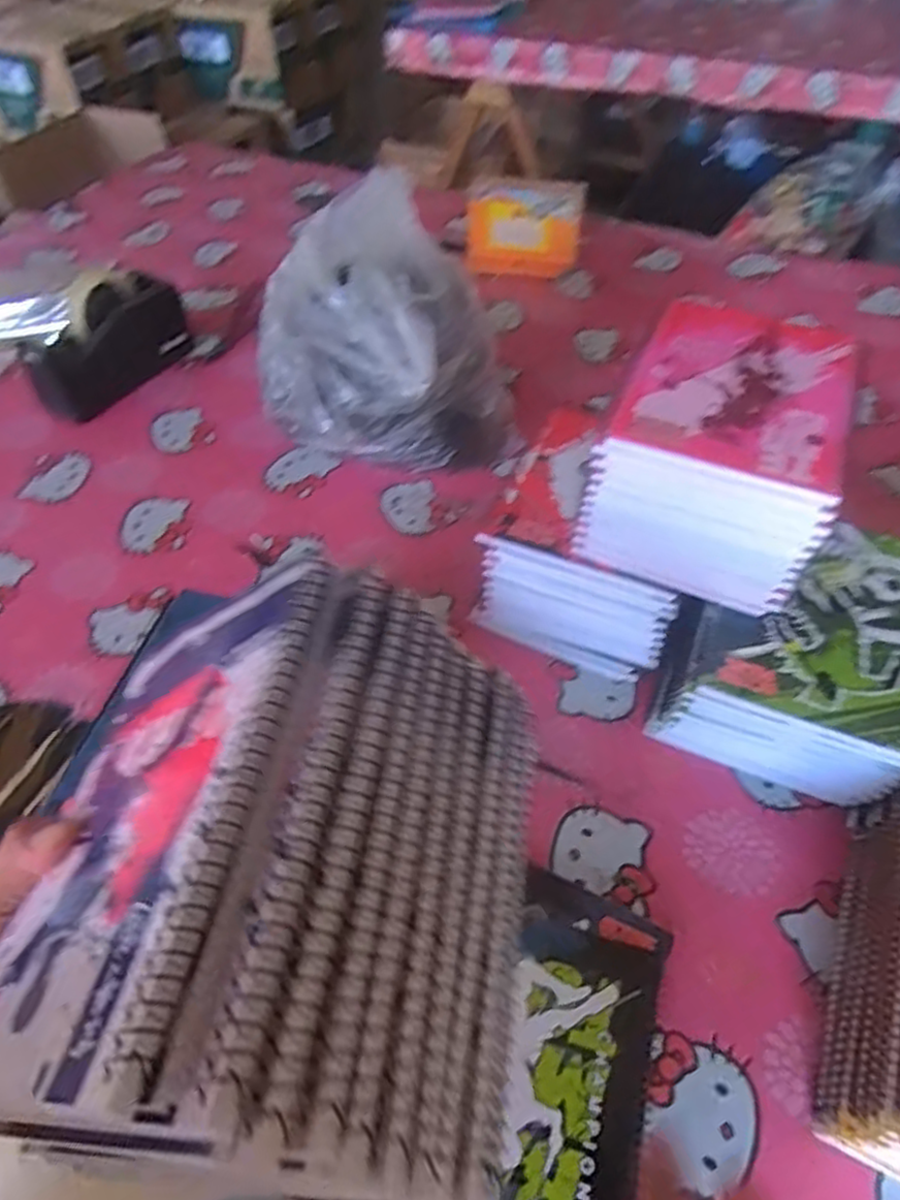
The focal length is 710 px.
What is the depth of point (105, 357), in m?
0.846
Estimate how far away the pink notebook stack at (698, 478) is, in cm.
55.3
